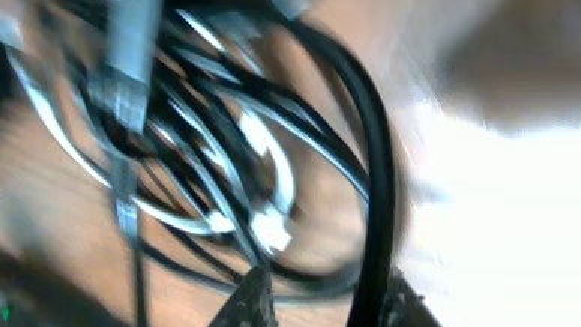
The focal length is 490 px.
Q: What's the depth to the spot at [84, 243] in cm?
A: ~32.0 cm
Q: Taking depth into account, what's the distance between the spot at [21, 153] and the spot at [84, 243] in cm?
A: ~6.9 cm
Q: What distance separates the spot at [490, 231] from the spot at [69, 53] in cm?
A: ~18.0 cm
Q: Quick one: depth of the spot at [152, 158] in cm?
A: ~20.2 cm
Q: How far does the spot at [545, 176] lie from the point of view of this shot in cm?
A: ~10.2 cm
